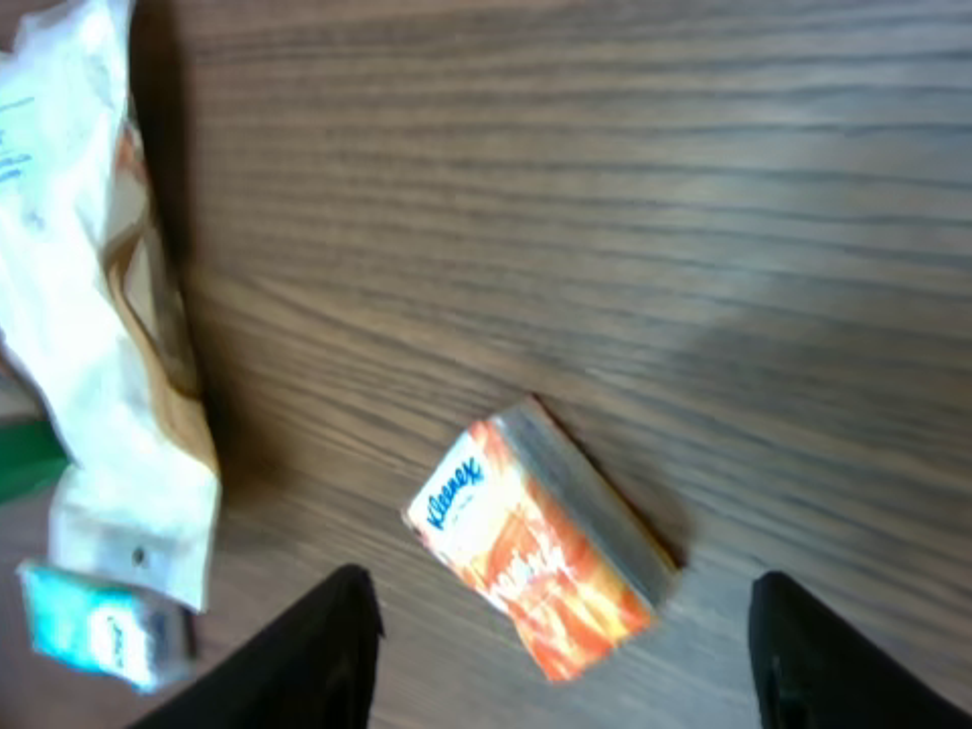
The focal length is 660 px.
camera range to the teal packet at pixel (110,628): 11.2 in
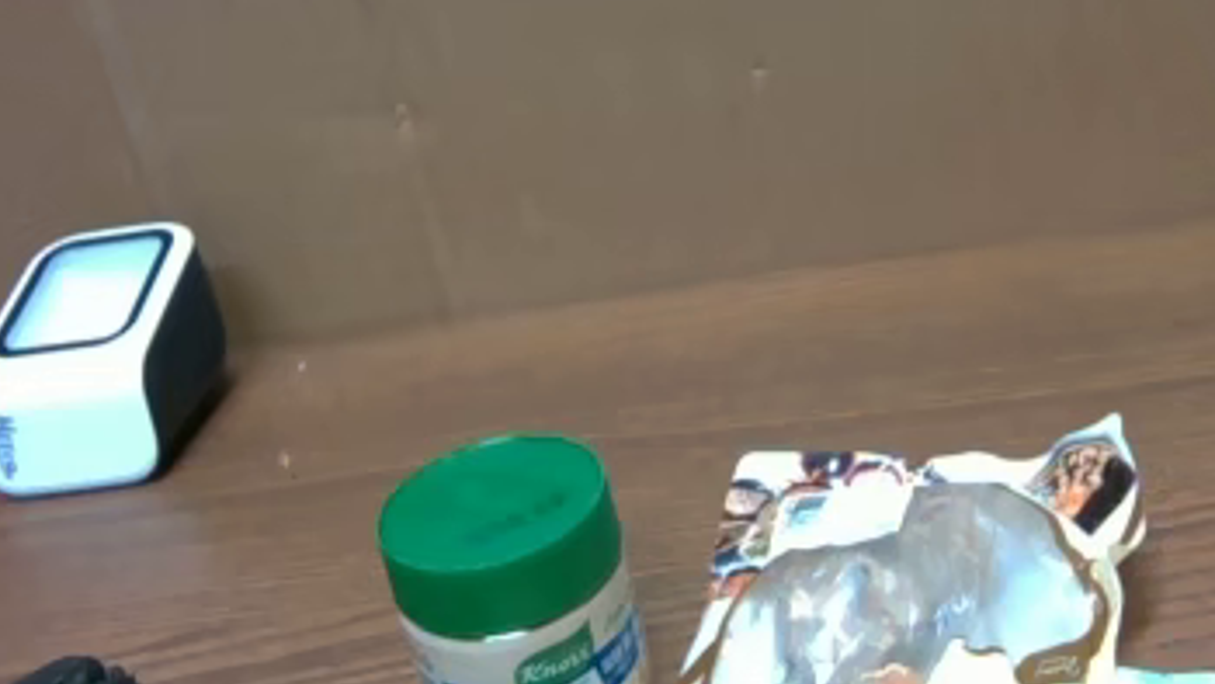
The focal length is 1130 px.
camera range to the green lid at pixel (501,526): 11.9 in
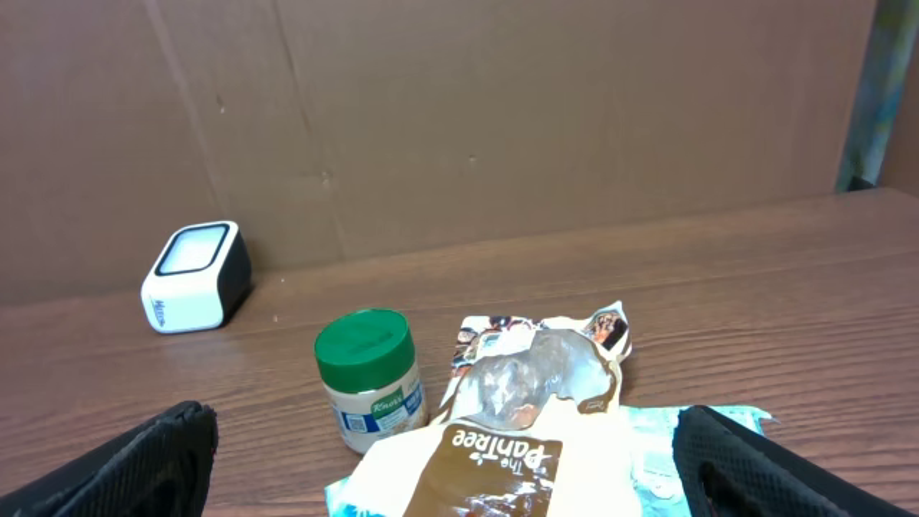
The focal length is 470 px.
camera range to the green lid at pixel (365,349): 11.7 in
